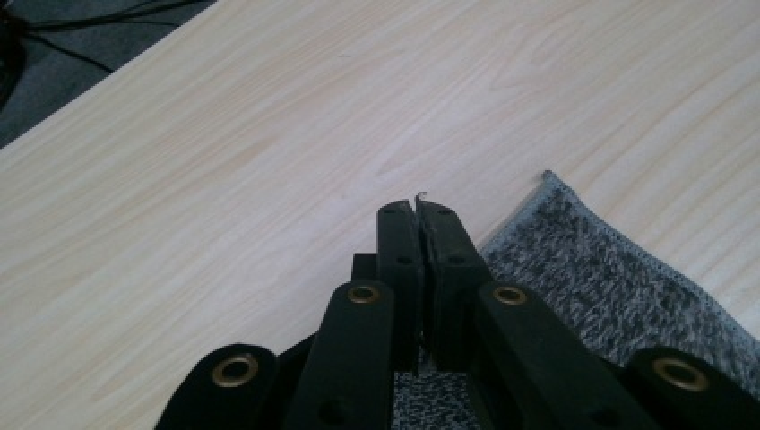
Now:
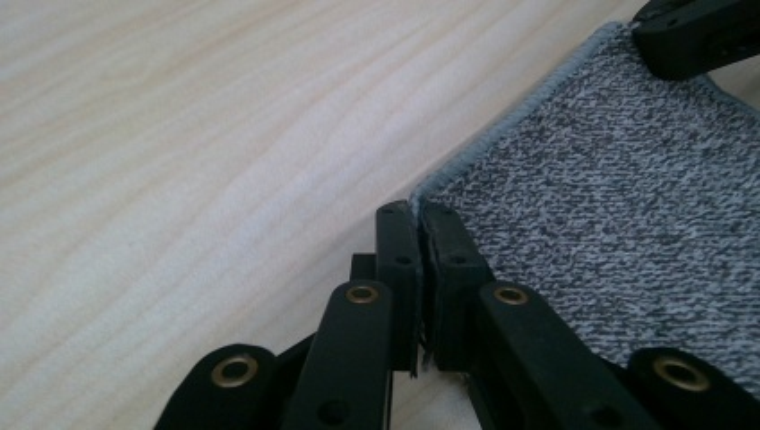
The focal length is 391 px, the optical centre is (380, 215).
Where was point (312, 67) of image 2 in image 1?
hidden
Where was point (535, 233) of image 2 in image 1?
out of view
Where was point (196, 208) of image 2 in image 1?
hidden
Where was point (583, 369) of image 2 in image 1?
on the gripper
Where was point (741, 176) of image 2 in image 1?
out of view
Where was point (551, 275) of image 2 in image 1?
out of view
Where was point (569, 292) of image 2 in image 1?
out of view
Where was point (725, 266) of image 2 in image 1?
out of view
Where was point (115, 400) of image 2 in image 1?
out of view
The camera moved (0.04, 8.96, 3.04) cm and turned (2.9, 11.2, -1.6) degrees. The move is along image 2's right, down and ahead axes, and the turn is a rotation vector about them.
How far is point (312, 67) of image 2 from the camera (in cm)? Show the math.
Same point in image 1: hidden, so can't triangulate
Depth: about 15.0 cm
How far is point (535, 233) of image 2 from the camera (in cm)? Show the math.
Same point in image 1: out of view, so can't triangulate
Depth: about 10.9 cm
